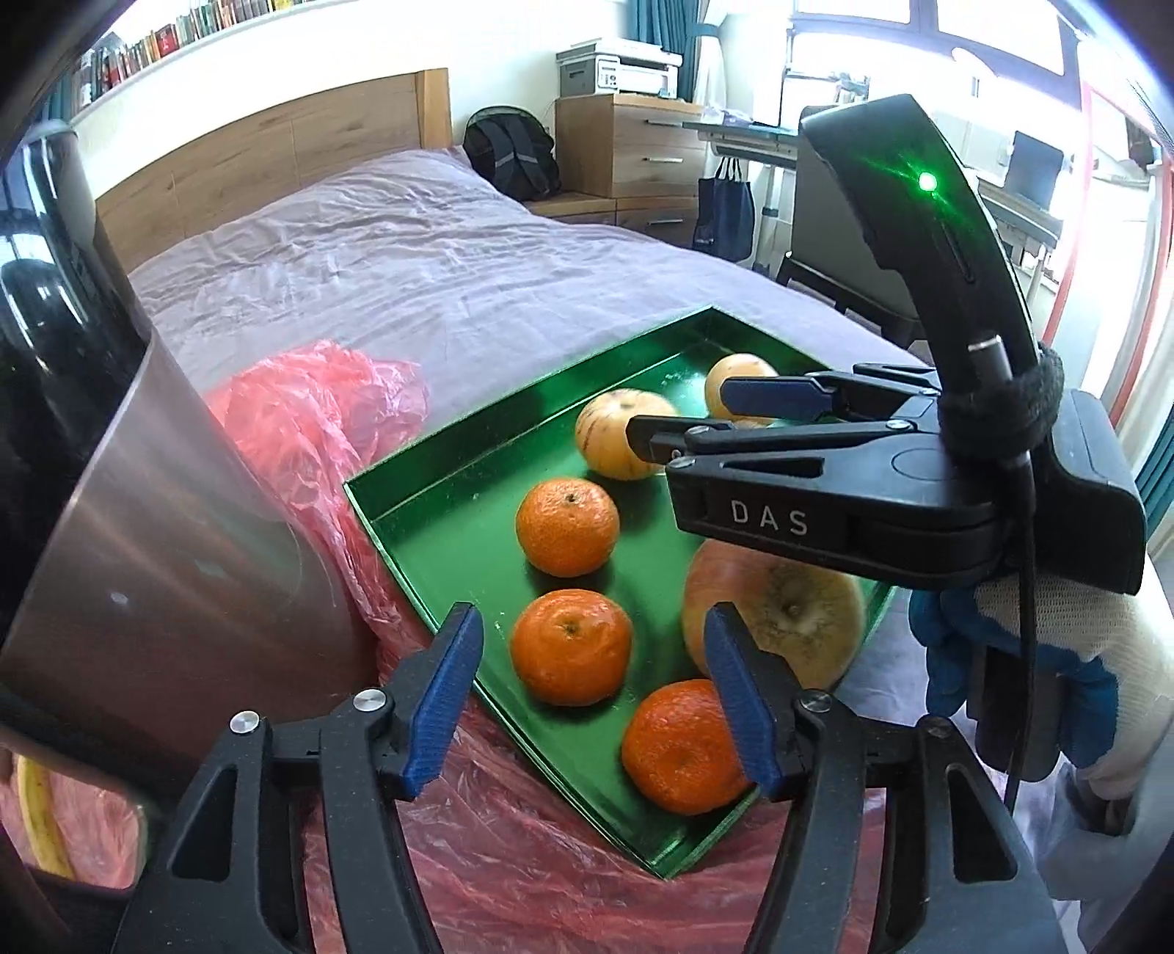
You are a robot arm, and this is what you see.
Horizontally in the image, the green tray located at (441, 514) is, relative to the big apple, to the left.
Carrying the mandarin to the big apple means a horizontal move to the right in the frame.
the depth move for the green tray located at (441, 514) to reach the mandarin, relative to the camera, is closer
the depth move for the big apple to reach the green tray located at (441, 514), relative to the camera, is farther
